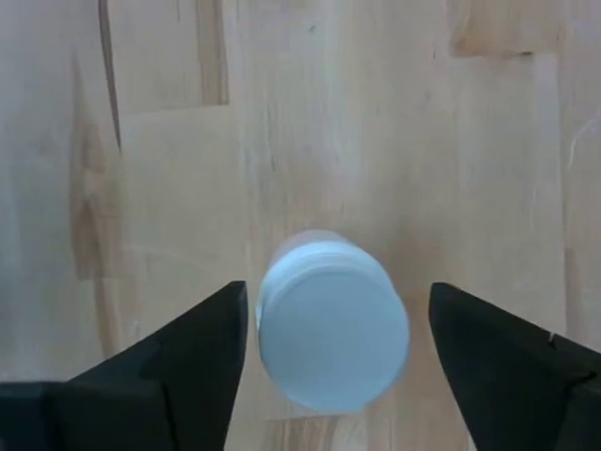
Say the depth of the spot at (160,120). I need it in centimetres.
That's 15.8cm.

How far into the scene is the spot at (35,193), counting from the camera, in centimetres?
Approximately 15.9cm.

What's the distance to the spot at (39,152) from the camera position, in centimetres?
About 15.8cm from the camera.

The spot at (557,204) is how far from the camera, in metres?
About 0.163m.

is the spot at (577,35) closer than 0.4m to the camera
Yes

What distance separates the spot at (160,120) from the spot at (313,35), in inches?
They're about 2.7in apart.

